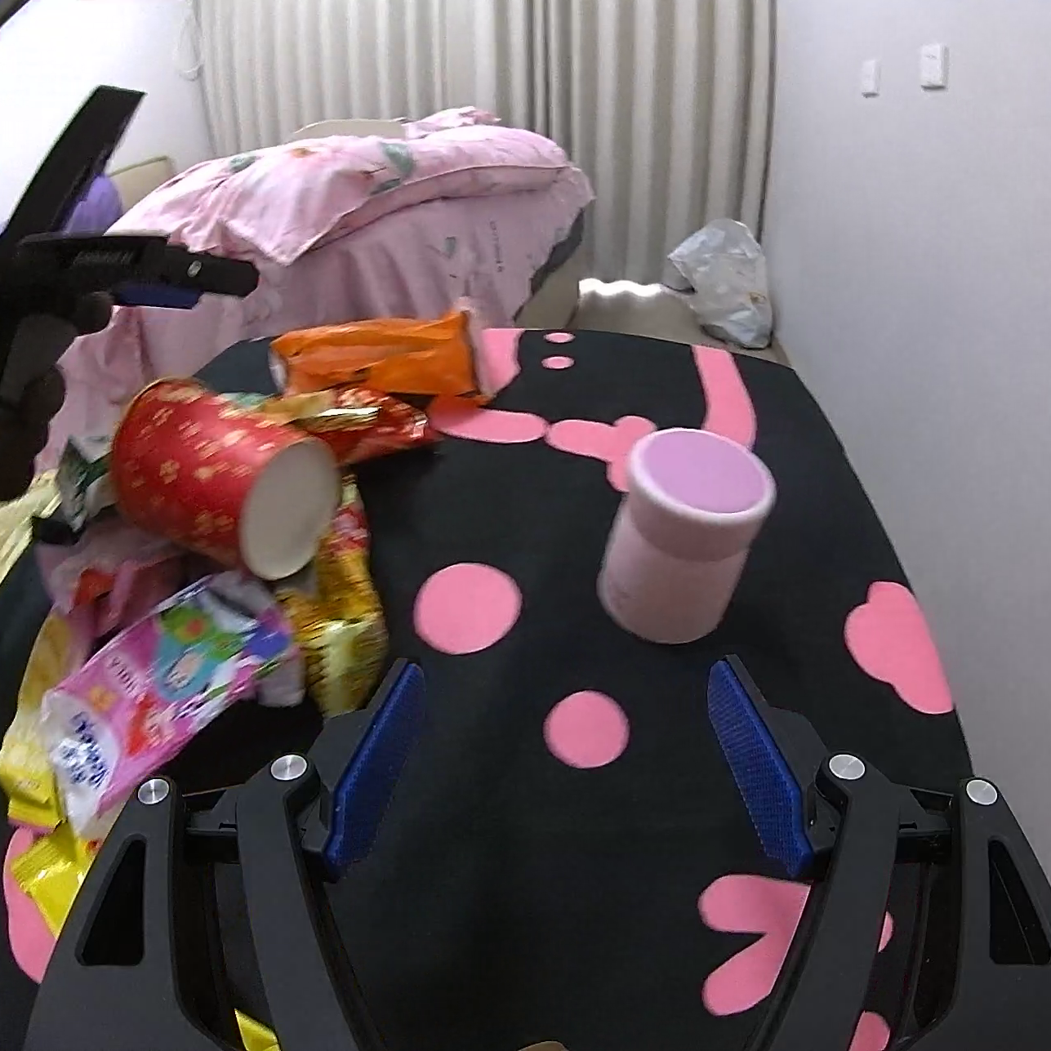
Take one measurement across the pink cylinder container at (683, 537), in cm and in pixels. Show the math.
Physical size: about 8.0 cm
Edges: (633, 633), (720, 435)
Size in the image = sqrt((720 - 633)^2 + (633 - 435)^2) = 216 px
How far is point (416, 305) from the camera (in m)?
0.492
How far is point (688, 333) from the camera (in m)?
1.650
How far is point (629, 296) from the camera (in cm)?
192.2
